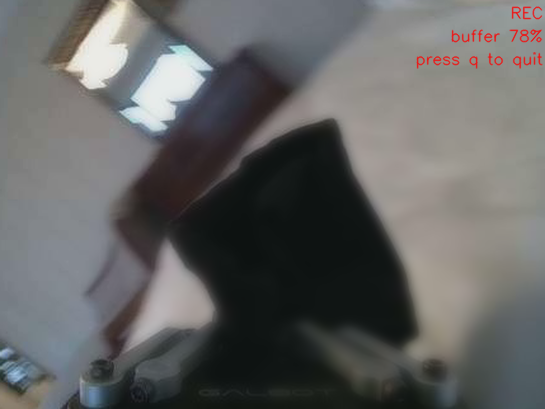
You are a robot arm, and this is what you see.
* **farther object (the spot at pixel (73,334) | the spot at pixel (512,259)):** spot at pixel (73,334)
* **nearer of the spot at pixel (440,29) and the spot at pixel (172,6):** spot at pixel (440,29)
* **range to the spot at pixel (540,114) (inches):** 15.8
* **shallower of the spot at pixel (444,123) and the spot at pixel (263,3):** spot at pixel (444,123)
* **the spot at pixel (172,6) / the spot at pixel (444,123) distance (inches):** 125.1
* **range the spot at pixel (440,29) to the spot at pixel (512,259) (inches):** 18.9
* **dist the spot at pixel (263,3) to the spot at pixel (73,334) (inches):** 120.6
